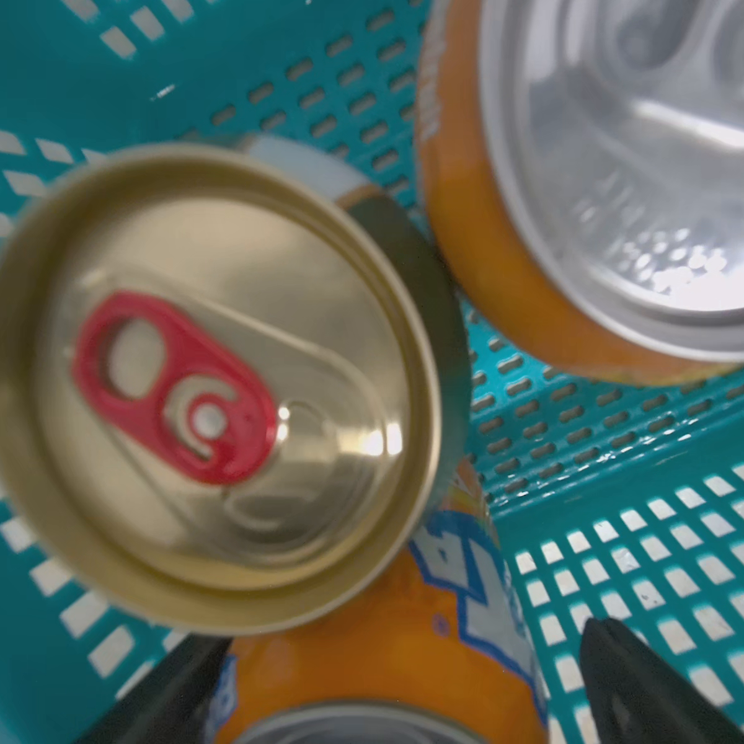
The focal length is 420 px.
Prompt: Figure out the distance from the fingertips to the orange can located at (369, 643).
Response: Looks like 3.5 cm.

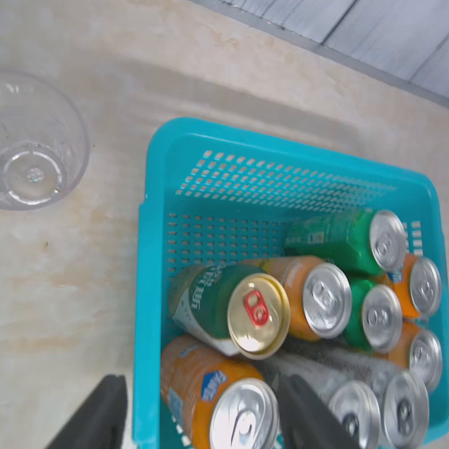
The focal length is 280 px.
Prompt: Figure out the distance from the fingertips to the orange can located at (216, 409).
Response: Looks like 10.2 cm.

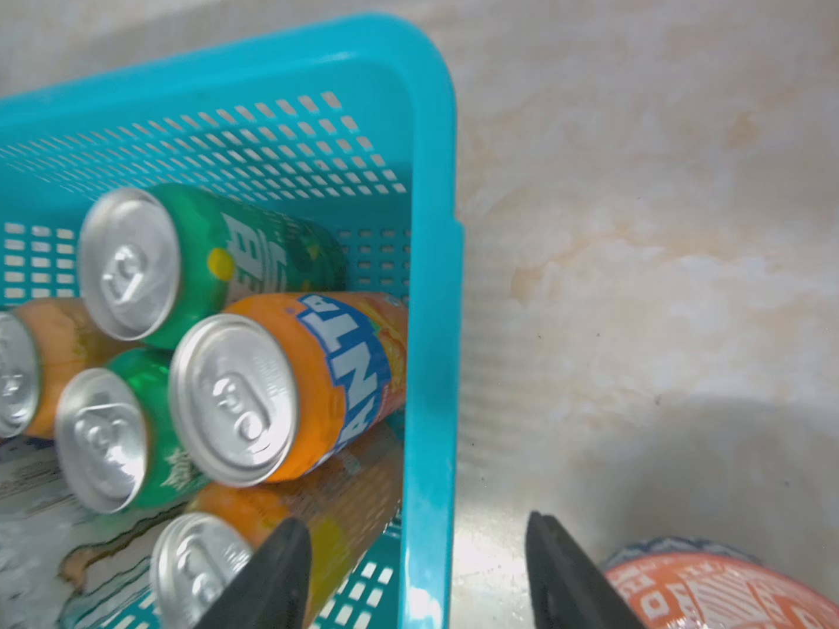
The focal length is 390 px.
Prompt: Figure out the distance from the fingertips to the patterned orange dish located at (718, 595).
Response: Looks like 11.9 cm.

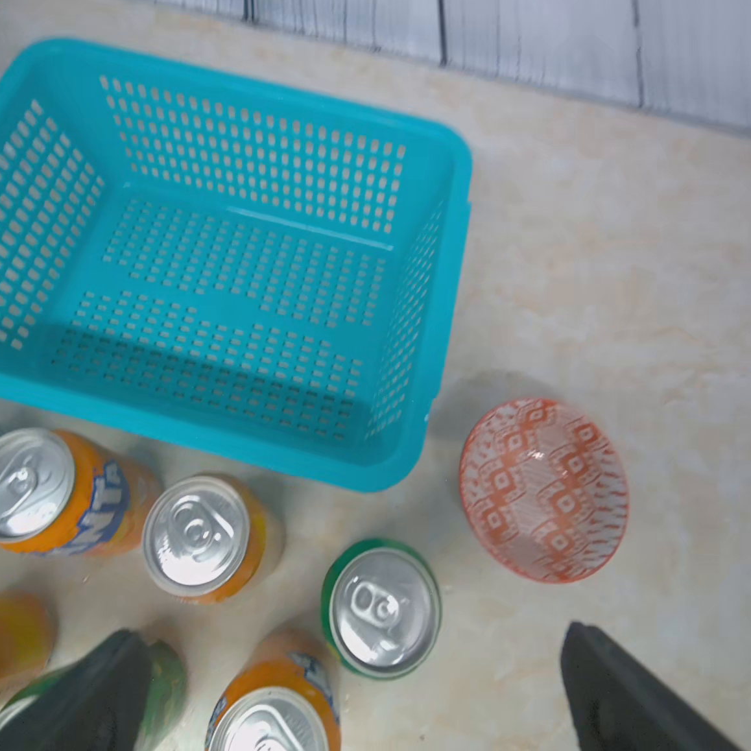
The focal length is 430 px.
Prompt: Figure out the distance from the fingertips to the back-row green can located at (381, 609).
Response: Looks like 13.2 cm.

